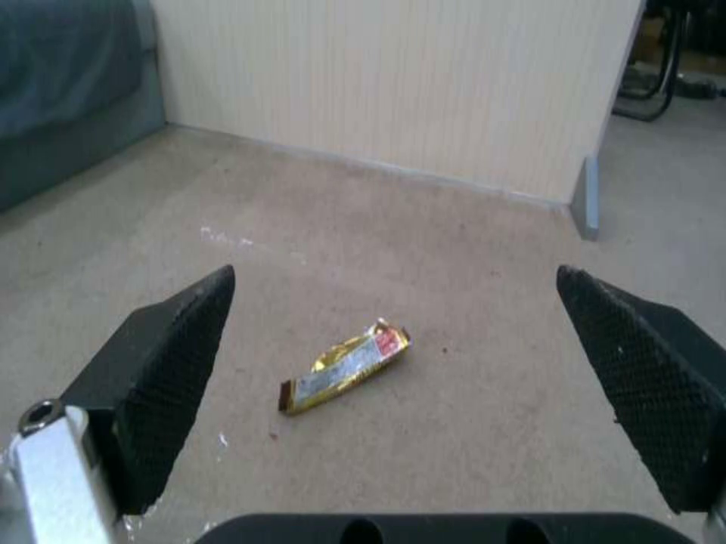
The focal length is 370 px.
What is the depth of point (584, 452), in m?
0.457
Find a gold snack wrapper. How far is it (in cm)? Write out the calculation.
Location: (354, 360)
Opposite edges: (278, 409), (401, 328)
Size in pixels = sqrt((401 - 278)^2 + (409 - 328)^2) = 147 px
True size ≈ 19.1 cm
Depth = focal length * true size / size in pixels = 370 * 19.1 / 147 = 48.1 cm
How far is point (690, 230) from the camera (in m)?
0.941
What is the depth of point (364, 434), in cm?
45.4
